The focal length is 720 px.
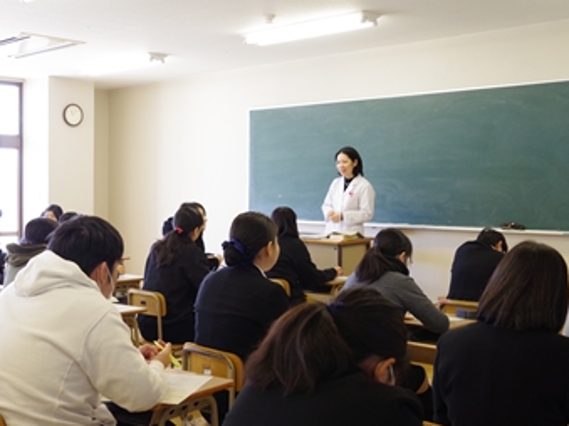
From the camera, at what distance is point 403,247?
3.64 metres

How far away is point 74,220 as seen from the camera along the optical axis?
87.5 inches

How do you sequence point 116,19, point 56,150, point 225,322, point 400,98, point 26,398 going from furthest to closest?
point 56,150
point 400,98
point 116,19
point 225,322
point 26,398

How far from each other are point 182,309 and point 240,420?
2910 millimetres

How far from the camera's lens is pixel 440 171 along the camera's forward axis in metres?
6.94

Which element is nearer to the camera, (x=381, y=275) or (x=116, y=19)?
(x=381, y=275)

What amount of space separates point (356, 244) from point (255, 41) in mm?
2190

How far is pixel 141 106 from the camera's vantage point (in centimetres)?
974

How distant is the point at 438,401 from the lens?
2268mm

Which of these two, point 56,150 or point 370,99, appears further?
point 56,150

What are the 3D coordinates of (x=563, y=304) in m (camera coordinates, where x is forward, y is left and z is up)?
(2.09, -0.78, -0.26)

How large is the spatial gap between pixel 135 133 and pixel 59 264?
8006mm

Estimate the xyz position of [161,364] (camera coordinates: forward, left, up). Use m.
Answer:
(2.51, 0.43, -0.54)

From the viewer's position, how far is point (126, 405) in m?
2.07

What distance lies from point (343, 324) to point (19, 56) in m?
6.87

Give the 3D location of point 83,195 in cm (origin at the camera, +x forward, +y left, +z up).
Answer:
(931, 267, 23)

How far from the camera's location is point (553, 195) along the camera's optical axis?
634 cm

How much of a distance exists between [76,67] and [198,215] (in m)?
4.77

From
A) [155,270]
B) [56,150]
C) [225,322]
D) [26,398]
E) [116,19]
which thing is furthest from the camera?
[56,150]

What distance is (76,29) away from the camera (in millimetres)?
6270

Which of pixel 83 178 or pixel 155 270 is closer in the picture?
pixel 155 270

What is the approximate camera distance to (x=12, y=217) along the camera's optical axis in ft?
30.4

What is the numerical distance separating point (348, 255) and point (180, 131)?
410 cm
